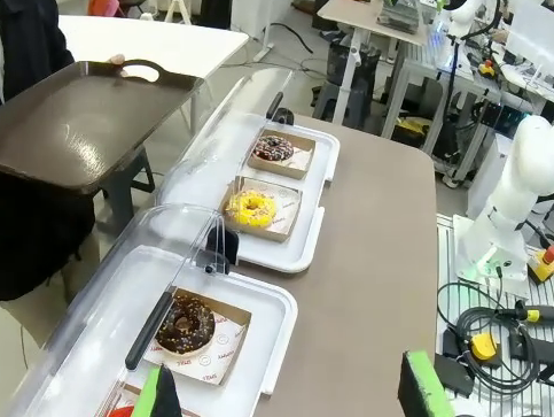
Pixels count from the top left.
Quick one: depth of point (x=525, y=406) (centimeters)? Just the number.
72.4
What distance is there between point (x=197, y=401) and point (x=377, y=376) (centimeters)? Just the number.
27.3
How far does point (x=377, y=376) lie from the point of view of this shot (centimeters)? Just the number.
59.0
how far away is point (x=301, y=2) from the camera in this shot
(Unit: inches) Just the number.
178.1
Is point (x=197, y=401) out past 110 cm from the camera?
nope
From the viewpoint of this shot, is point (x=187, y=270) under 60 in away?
yep
